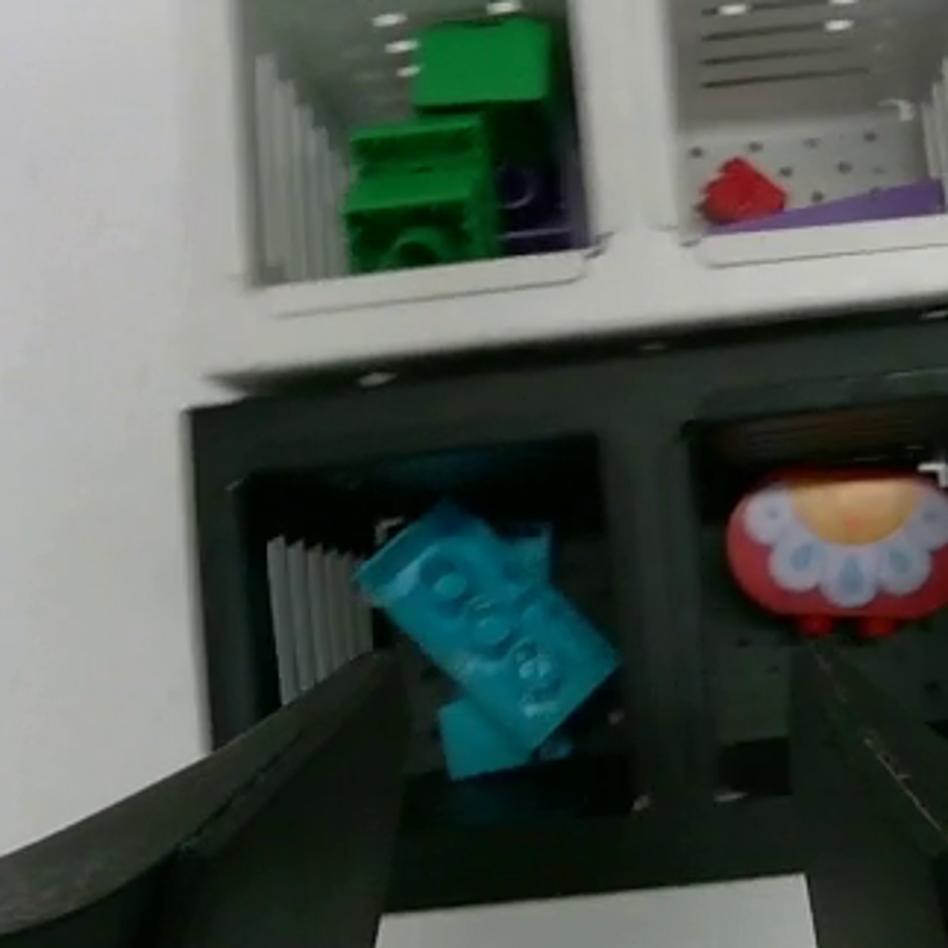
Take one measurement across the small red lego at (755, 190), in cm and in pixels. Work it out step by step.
Physical size ≈ 2.2 cm
Edge pixels: (705, 190), (785, 190)
Size in pixels = 785 − 705 = 80 px
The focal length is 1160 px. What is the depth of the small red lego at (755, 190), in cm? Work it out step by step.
Depth = focal length × physical size ÷ size in pixels = 1160 × 2.2 ÷ 80 = 31.9 cm
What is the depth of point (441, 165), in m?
0.28
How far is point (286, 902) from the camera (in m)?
0.10
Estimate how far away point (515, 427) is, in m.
0.23
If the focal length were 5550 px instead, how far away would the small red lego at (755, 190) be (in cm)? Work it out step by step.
Depth = focal length × physical size ÷ size in pixels = 5550 × 2.2 ÷ 80 = 152.6 cm
